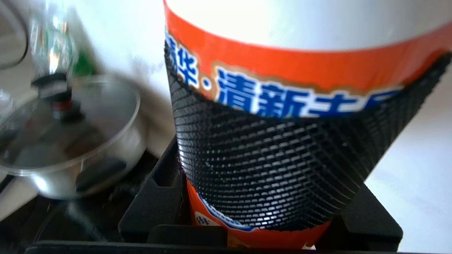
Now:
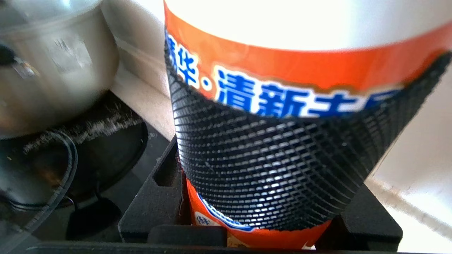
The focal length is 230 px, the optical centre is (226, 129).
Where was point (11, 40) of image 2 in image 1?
[106, 147]
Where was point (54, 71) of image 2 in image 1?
[123, 154]
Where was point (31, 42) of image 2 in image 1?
[115, 145]
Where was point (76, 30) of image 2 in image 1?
[133, 128]
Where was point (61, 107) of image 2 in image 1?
[124, 172]
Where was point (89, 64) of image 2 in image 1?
[139, 143]
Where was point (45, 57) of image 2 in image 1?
[120, 149]
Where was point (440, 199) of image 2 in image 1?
hidden
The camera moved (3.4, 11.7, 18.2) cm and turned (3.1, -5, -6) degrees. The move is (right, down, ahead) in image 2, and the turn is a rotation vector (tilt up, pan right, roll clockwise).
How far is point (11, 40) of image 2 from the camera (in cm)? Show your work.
Same point in image 1: (106, 147)
Lens distortion: small
Corrected for the turn = (106, 147) rotated by (-3.1, 5, 6) degrees = (128, 147)
Disparity in x = 128 - 11 = 117 px
Pixels from centre = 128 - 226 = -98 px
Depth = (focal length * move right - pixels from centre * move ahead) / disparity = (230 * 3.4 - (-98) * 18.2) / 117 = (782 - (-1783.6)) / 117 = 2565.6 / 117 = 21.9 cm
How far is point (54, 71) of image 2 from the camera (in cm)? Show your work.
Same point in image 1: (123, 154)
Lens distortion: small
Corrected for the turn = (123, 154) rotated by (-3.1, 5, 6) degrees = (143, 156)
Disparity in x = 143 - 54 = 89 px
Pixels from centre = 143 - 226 = -83 px
Depth = (focal length * move right - pixels from centre * move ahead) / disparity = (230 * 3.4 - (-83) * 18.2) / 89 = (782 - (-1510.6)) / 89 = 2292.6 / 89 = 25.8 cm
